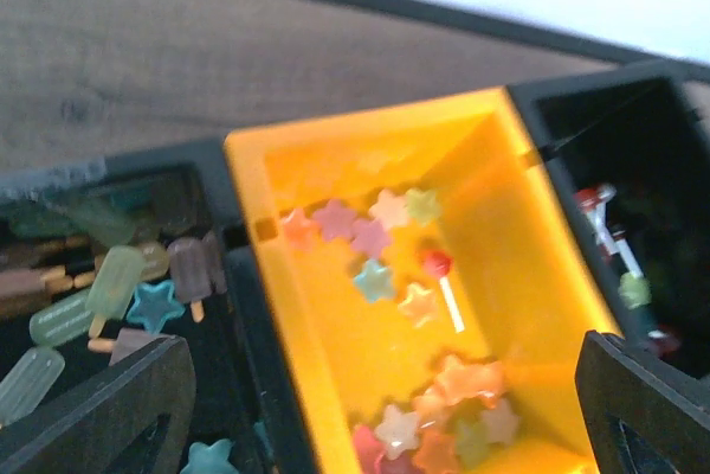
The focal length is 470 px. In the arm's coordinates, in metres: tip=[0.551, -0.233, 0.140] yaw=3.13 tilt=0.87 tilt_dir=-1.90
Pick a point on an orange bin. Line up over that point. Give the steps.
Orange bin: pixel (527, 296)
Where the gripper would land: (330, 367)
Offset right in the picture ≈ 0.096 m
Offset up in the picture ≈ 0.030 m
Picture right, in the arm's axes = (cos(yaw), sin(yaw)) = (cos(3.13), sin(3.13)) = (-1.000, 0.012)
Picture up, in the arm's axes = (-sin(yaw), cos(yaw)) = (-0.012, -1.000)
Move = offset right · picture right + offset up · picture up = 0.096 · (-1.000, 0.012) + 0.030 · (-0.012, -1.000) = (-0.096, -0.029) m
Target = tip + move = (0.551, -0.233) + (-0.096, -0.029) = (0.455, -0.262) m
Length of the move = √((-0.096)² + (-0.029)²) = 0.100 m
Already lined up (within 0.02 m)? 0.100 ≥ 0.02, so no
